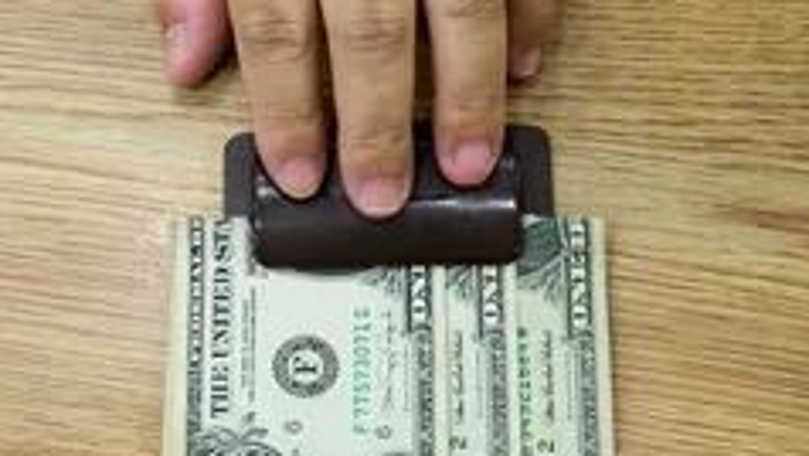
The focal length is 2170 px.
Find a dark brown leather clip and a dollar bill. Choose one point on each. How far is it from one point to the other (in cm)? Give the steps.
Dark brown leather clip: pixel (402, 233), depth ≈ 54.0 cm
Dollar bill: pixel (565, 382), depth ≈ 53.3 cm
Gap in the image plane ≈ 5.4 cm
Depth gap = 54.0 − 53.3 = 0.7 cm
Distance = √(gap in the image plane² + depth gap²) = √(5.4² + 0.7²) = 5.4 cm
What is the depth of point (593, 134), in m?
0.550
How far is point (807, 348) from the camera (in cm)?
52.9
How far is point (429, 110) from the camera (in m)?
0.553
